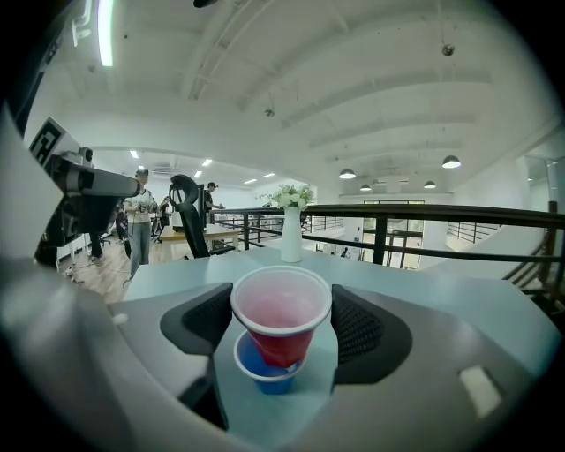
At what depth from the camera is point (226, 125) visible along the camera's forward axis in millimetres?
2822

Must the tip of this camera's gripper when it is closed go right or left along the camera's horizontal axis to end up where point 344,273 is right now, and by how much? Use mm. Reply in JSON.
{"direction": "right", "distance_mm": 231}

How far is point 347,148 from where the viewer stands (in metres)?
4.408

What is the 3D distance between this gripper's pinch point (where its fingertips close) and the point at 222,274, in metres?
0.408

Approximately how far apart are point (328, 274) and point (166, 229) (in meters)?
1.930

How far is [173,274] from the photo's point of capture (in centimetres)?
38.1

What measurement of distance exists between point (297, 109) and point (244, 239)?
3547mm

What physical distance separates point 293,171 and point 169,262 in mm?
4989

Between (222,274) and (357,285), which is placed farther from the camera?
(222,274)

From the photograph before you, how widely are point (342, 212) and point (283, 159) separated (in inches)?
165.84

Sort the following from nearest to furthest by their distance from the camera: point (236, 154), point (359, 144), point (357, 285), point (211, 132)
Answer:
point (357, 285) → point (211, 132) → point (236, 154) → point (359, 144)

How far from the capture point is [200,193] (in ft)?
3.880

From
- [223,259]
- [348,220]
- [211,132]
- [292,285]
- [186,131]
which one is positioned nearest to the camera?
[292,285]

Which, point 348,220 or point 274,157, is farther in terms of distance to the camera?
point 348,220

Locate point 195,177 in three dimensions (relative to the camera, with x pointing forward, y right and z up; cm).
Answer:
(578.2, -439.2, 212.7)

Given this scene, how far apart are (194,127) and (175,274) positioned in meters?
3.502

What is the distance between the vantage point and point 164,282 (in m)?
0.320

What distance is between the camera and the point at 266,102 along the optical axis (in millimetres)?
2626

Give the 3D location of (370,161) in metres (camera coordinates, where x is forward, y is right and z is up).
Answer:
(4.790, 3.630, 2.466)

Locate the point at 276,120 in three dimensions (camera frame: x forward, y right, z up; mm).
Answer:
(3450, -214, 2994)

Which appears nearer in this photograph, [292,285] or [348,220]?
[292,285]

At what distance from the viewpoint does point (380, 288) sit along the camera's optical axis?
1.071ft

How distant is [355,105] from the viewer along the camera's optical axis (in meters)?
2.545

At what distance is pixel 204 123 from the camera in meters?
2.468

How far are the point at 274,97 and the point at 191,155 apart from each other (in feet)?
7.906

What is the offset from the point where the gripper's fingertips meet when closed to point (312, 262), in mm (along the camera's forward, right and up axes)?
(458, 134, -131)

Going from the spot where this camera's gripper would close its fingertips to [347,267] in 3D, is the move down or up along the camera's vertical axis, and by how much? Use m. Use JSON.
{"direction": "down", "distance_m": 0.137}
